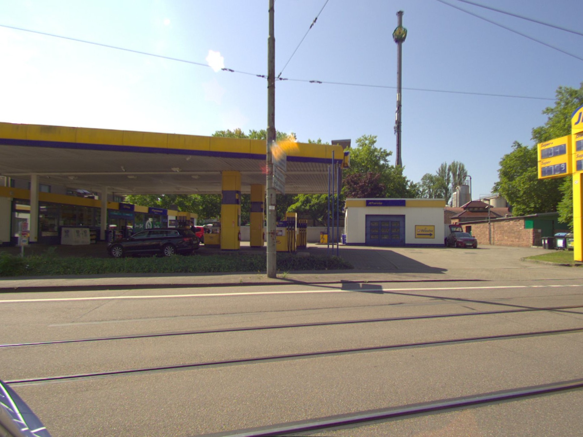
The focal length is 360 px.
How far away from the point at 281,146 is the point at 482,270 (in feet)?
31.1

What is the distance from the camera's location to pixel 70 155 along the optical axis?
56.9 feet

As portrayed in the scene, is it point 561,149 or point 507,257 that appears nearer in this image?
point 561,149

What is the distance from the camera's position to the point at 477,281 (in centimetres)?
1139

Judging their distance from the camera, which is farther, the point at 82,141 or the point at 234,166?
the point at 234,166

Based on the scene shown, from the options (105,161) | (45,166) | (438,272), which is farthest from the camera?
(45,166)

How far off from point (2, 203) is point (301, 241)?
18.8m

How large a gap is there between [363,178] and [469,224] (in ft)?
55.3

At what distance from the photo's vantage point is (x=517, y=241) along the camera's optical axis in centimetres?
3878

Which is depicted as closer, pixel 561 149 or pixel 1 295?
pixel 1 295

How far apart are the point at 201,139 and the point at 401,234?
79.1 ft

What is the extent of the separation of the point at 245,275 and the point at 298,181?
14.1 metres

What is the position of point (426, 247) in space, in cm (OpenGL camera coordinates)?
(1280, -263, -3422)

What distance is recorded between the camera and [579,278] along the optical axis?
1240cm

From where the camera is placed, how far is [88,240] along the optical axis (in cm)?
2754

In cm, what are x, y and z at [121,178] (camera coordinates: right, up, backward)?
(-1119, 257, -2419)

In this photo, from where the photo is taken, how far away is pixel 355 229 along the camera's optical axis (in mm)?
35162

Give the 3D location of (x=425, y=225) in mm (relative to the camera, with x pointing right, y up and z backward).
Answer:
(12795, -633, -34344)

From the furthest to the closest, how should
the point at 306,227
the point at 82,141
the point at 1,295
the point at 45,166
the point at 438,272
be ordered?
1. the point at 306,227
2. the point at 45,166
3. the point at 82,141
4. the point at 438,272
5. the point at 1,295

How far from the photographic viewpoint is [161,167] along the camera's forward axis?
20180 mm

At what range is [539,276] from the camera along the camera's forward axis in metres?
13.2

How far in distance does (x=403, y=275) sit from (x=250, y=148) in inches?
338

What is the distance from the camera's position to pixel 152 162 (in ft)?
61.5
